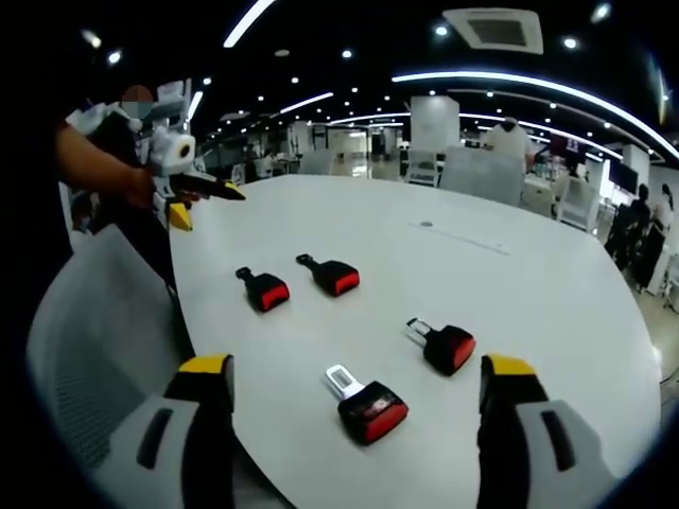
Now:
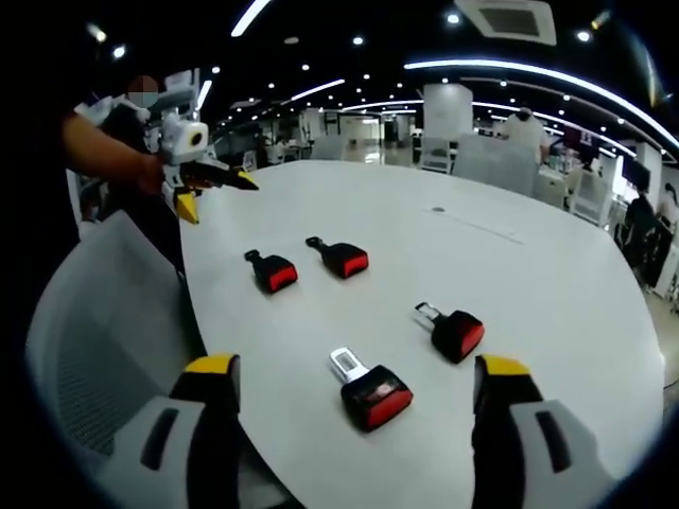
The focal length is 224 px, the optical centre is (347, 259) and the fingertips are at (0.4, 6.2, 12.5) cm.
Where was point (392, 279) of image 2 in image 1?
[382, 296]
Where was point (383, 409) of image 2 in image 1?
[380, 423]
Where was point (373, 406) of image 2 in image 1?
[370, 421]
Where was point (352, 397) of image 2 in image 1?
[349, 412]
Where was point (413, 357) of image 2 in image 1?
[406, 372]
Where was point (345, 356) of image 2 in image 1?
[340, 373]
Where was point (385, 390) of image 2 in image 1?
[381, 405]
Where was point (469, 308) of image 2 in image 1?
[460, 322]
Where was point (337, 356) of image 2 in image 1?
[333, 373]
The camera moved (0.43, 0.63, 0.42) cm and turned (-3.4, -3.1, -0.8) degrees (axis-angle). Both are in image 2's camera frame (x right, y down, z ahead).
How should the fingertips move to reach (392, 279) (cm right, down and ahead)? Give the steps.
In image 1: (382, 296)
Lens distortion: small
Without the rotation = (382, 296) rotated by (3.4, 3.1, 0.8) degrees = (394, 283)
Shift in y = 283 - 279 = 4 px, too small to triangulate
Estimated depth ≈ 32.4 cm
Right of the camera = (x - centre x) · depth / focal length = (392 - 347) · 32.4 / 224 = 6.5 cm
Down from the camera = (y - centre y) · depth / focal length = (279 - 259) · 32.4 / 224 = 2.9 cm
From the fingertips = (right, down, depth) - fingertips = (6.5, 2.9, 32.4) - (0.4, 6.2, 12.5) = (6.1, -3.3, 19.9) cm
If I closed now, would that point be between the fingertips? no
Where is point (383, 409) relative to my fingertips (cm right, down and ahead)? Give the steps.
In image 1: (380, 423)
Lens distortion: too large to triangulate
Estimated depth ≈ 14.4 cm
Right of the camera ≈ 2.8 cm
Down from the camera ≈ 11.7 cm
From the fingertips = (right, down, depth) - fingertips = (2.8, 11.7, 14.4) - (0.4, 6.2, 12.5) = (2.4, 5.5, 1.9) cm
If I closed now, would that point be between the fingertips? no
